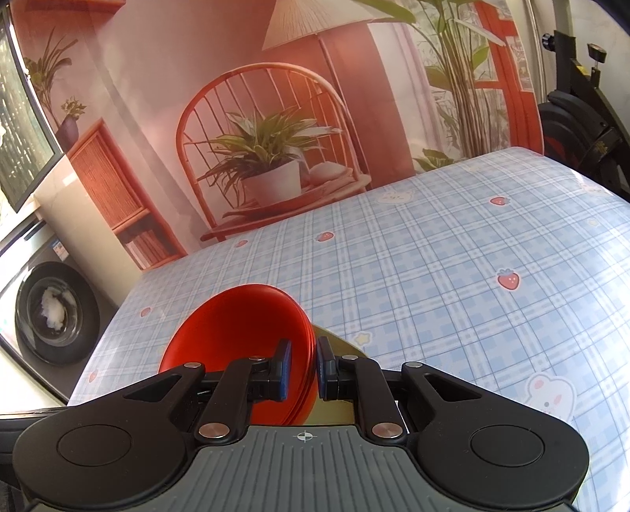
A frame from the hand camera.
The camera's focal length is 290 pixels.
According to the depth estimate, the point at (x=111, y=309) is 1375 mm from the camera.
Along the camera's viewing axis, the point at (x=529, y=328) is 199 mm out.
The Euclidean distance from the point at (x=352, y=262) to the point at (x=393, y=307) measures 102 mm.
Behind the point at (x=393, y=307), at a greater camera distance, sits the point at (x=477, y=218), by 44 mm.
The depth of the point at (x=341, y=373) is 96 mm.
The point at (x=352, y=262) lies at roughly 377 mm from the camera.
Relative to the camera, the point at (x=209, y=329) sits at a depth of 193 mm.
